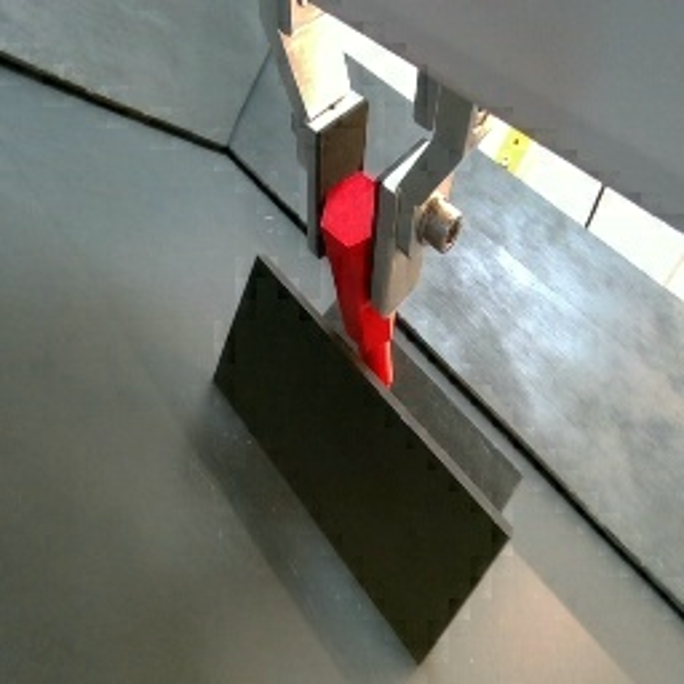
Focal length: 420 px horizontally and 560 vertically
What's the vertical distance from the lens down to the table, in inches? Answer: 4.0 in
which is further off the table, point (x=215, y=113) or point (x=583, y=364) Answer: Point (x=583, y=364)
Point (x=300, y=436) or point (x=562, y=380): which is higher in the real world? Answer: Point (x=562, y=380)
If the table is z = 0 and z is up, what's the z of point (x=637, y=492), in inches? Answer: 1.2 in
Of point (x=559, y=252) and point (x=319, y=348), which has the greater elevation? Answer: Point (x=559, y=252)
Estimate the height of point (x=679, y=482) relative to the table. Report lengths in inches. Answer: 2.0 in
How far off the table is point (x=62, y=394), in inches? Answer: 0.0 in
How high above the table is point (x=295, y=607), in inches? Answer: 0.0 in
